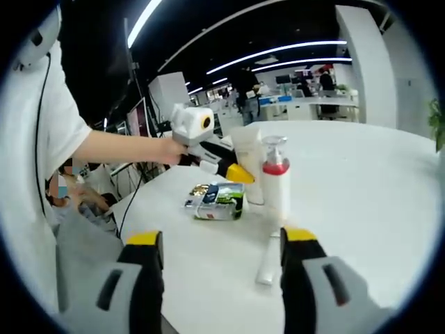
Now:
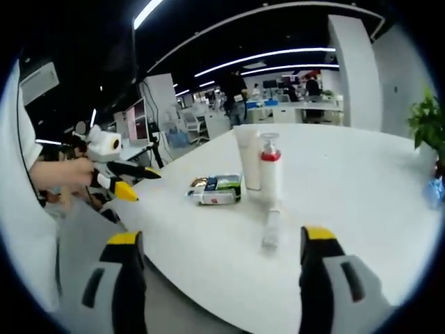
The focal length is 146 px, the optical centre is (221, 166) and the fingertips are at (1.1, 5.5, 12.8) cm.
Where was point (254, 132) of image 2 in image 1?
[254, 136]
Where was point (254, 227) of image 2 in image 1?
[253, 252]
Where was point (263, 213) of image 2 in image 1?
[265, 235]
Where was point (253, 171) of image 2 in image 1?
[255, 181]
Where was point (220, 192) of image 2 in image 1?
[217, 206]
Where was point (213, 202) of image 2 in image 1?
[209, 217]
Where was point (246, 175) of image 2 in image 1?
[247, 185]
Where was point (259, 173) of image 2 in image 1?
[262, 185]
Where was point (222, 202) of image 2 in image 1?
[218, 218]
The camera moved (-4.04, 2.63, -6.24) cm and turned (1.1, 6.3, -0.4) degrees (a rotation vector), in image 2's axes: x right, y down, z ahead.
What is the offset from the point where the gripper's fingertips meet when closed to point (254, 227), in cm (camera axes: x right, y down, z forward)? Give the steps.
In image 1: (253, 252)
Lens distortion: too large to triangulate
Depth by eye ~ 27.9 cm
Right of the camera ~ 6.8 cm
Down from the camera ~ 12.7 cm
Offset = (right, down, depth) - fingertips = (6.8, 12.7, 27.9) - (1.1, 5.5, 12.8) = (5.7, 7.2, 15.1) cm
If I closed now, would that point be between the fingertips? no
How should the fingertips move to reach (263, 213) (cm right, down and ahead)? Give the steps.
In image 1: (265, 235)
Lens distortion: too large to triangulate
Depth by eye ~ 30.7 cm
Right of the camera ~ 9.4 cm
Down from the camera ~ 10.6 cm
Offset = (right, down, depth) - fingertips = (9.4, 10.6, 30.7) - (1.1, 5.5, 12.8) = (8.3, 5.1, 17.9) cm
If I closed now, would that point be between the fingertips? no
